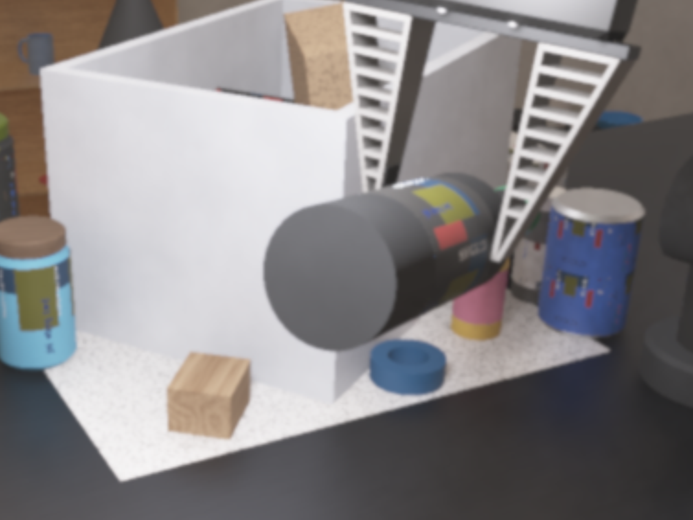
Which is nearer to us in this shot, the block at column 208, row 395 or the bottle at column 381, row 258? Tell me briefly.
The bottle, I think.
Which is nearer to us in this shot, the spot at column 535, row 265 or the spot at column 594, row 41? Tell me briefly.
The spot at column 594, row 41, I think.
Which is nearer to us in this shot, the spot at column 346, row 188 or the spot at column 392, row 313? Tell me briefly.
The spot at column 392, row 313, I think.
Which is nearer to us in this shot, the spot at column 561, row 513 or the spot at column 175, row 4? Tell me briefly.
The spot at column 561, row 513, I think.
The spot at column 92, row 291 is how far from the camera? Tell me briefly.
The depth is 91.0 cm.
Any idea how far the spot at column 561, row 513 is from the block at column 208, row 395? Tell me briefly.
Close to 24.8 cm.
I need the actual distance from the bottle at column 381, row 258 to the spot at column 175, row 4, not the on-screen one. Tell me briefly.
Close to 248.3 cm.
